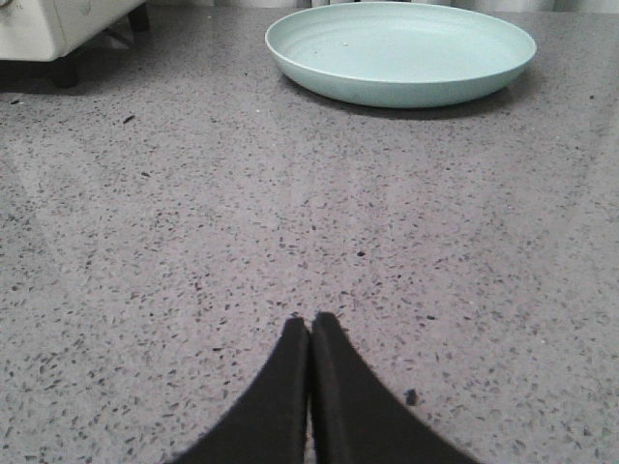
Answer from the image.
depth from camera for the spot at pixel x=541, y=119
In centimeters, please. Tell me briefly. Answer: Looking through the camera, the spot at pixel x=541, y=119 is about 31.0 centimeters away.
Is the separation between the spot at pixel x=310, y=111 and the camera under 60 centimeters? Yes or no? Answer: Yes.
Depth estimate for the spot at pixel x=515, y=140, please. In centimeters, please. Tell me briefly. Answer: The distance between the lens and the spot at pixel x=515, y=140 is 28.7 centimeters.
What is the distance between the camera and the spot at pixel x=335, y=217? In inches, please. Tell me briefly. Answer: Seen from the camera, the spot at pixel x=335, y=217 lies at a depth of 8.9 inches.
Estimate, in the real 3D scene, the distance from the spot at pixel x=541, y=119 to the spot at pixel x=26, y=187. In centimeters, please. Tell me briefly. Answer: distance from the spot at pixel x=541, y=119 to the spot at pixel x=26, y=187 is roughly 30.7 centimeters
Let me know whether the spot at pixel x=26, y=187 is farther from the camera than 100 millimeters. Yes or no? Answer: Yes.
